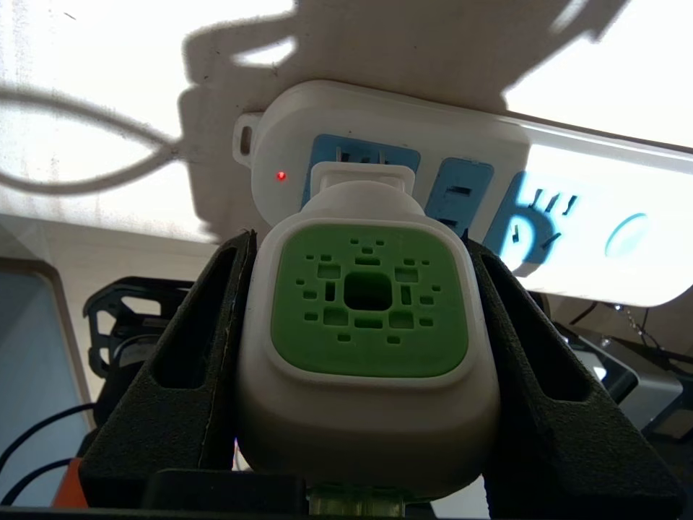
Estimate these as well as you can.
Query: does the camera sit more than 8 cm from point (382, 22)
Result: yep
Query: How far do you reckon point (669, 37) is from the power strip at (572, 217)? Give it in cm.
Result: Around 6.6 cm.
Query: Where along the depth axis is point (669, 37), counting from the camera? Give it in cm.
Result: 16.8 cm or so.
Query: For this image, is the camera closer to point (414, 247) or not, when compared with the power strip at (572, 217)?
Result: yep
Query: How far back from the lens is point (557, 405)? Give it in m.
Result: The camera is 0.075 m from point (557, 405).
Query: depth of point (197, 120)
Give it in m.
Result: Depth: 0.180 m.
